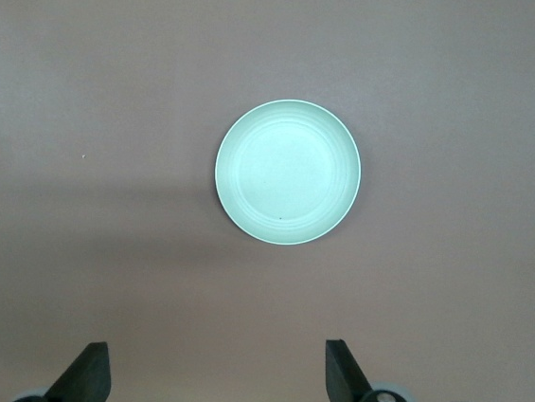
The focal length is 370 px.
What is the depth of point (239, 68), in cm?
56.3
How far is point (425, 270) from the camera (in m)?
0.606
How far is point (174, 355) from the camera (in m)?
0.661
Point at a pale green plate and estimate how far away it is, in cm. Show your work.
Position in the image: (287, 172)
Edges: (215, 172), (360, 172)
Size in pixels = 360 - 215 = 145 px
Physical size: about 22.6 cm
Distance from the camera = focal length * physical size / size in pixels = 370 * 22.6 / 145 = 57.7 cm
